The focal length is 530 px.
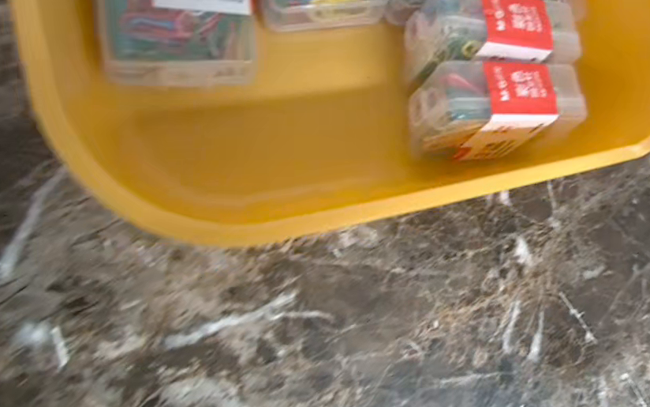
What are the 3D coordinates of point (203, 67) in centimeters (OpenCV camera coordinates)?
(-4.1, -4.6, 20.7)

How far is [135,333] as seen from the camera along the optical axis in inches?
8.57

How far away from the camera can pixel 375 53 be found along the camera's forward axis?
0.24m

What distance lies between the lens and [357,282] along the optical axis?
0.24 m

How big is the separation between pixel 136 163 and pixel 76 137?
56 mm

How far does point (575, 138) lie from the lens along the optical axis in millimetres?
243

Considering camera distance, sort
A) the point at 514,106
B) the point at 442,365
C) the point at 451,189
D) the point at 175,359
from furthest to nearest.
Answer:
the point at 442,365
the point at 175,359
the point at 514,106
the point at 451,189

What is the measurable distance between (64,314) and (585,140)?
0.726 ft

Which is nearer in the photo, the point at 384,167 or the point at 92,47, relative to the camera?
the point at 92,47

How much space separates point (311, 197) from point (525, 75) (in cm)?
10.0

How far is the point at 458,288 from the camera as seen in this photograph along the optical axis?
24.5cm

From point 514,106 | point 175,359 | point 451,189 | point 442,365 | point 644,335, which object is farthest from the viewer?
point 644,335

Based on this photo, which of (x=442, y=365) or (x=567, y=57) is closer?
(x=567, y=57)

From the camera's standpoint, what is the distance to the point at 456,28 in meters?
0.20

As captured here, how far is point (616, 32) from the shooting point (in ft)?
0.78

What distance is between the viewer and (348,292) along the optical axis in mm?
234

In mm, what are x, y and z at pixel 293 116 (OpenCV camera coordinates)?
(-11, -34, 231)

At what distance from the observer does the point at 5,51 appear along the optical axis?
0.22 m

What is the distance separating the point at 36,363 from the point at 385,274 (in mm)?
125

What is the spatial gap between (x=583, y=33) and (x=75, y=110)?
0.23 metres

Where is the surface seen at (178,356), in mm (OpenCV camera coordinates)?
(-50, 53, 220)

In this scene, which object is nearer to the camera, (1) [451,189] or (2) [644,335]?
(1) [451,189]

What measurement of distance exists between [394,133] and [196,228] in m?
0.11
